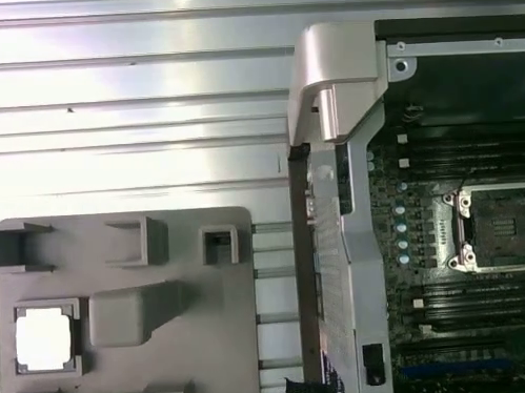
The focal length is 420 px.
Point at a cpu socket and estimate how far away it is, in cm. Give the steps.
Location: (509, 230)
Endpoints: (503, 184), (510, 270)
Size in pixels = sqrt((510 - 503)^2 + (270 - 184)^2) = 86 px
True size: about 7.4 cm
Distance = focal length * true size / size in pixels = 420 * 7.4 / 86 = 36.1 cm
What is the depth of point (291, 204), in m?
0.352
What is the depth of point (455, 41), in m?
0.206
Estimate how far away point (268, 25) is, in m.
0.372
